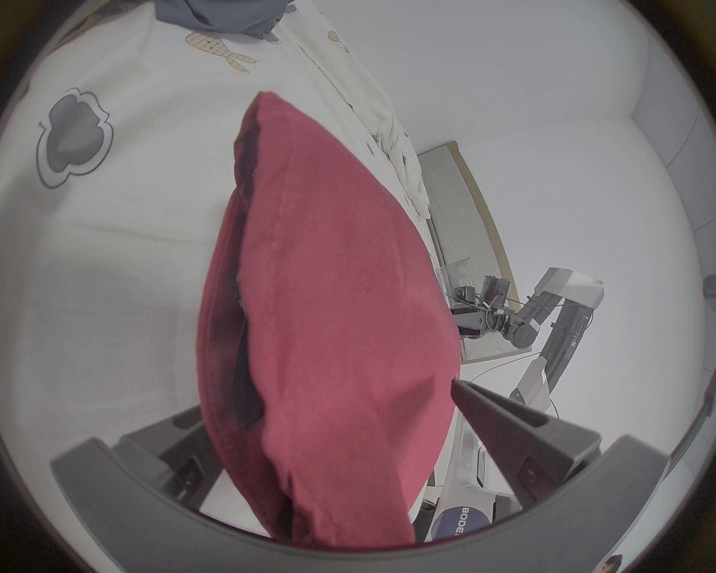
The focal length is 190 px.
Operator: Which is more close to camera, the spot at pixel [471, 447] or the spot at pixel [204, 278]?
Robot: The nearer one is the spot at pixel [204, 278].
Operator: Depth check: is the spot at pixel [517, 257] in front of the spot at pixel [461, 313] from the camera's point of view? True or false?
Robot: false
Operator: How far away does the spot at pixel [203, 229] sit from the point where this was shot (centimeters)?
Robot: It's 7.4 centimeters away.
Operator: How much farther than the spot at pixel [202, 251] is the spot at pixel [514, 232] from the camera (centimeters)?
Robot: Around 94.7 centimeters deeper.
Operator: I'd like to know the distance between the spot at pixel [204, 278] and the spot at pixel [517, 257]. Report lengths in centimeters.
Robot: 143.6 centimeters
